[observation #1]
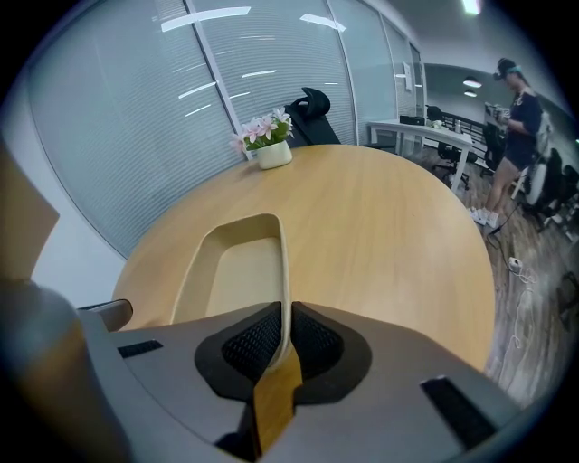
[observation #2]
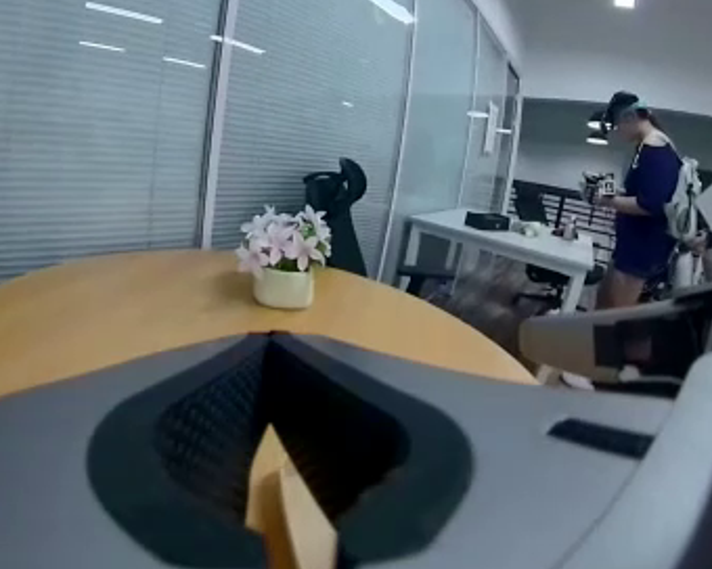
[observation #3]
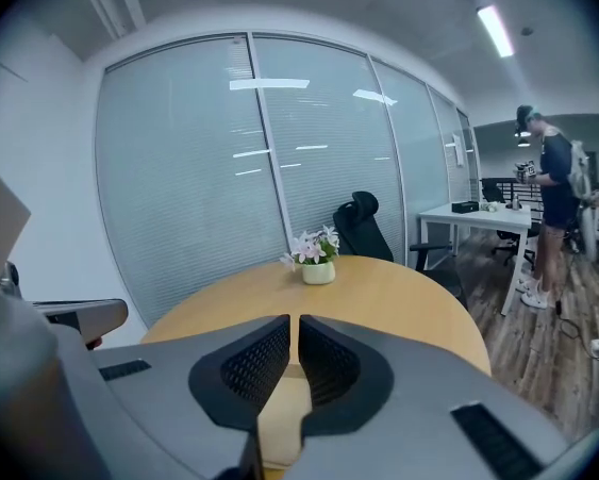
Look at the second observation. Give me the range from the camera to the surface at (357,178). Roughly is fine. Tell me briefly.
107cm, roughly.
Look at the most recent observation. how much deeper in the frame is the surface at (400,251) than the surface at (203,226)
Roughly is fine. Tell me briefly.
About 54cm further away.
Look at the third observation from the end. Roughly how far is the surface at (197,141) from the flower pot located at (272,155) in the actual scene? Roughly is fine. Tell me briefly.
Estimated: 51cm.
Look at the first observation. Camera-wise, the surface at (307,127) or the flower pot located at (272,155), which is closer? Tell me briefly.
Looks like the flower pot located at (272,155).
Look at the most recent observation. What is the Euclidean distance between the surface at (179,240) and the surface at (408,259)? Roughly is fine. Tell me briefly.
Roughly 184cm.
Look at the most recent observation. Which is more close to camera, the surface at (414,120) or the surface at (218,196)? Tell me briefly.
The surface at (218,196) is nearer the lens.
